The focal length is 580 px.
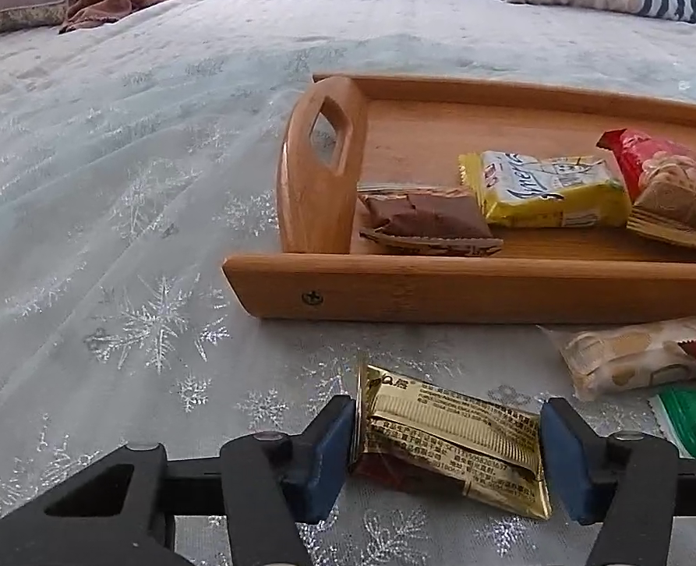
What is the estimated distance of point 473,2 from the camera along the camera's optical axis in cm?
98.1

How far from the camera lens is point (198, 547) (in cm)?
13.6

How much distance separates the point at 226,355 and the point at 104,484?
0.372 ft

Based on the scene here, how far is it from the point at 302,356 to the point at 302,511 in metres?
0.106

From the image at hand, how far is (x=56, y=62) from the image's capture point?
628 millimetres

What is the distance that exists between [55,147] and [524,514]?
35.1 cm

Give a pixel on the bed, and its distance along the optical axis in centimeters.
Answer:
[68,215], 28.0 centimeters

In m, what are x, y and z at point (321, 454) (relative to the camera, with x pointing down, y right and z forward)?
(0.033, -0.006, 0.108)

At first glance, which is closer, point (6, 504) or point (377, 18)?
point (6, 504)

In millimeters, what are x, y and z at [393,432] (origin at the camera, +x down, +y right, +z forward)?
(38, 11, 145)

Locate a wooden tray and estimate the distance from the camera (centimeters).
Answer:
(582,289), 20.1 centimeters

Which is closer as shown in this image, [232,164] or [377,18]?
[232,164]

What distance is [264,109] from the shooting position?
404mm

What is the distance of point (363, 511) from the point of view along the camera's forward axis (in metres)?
0.147

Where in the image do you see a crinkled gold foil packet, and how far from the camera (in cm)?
(450, 441), 14.4 cm

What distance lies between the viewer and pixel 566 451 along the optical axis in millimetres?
108

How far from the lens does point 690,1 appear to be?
103.6 centimetres

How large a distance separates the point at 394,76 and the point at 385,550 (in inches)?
13.81

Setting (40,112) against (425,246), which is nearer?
(425,246)

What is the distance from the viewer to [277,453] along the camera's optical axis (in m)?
0.104
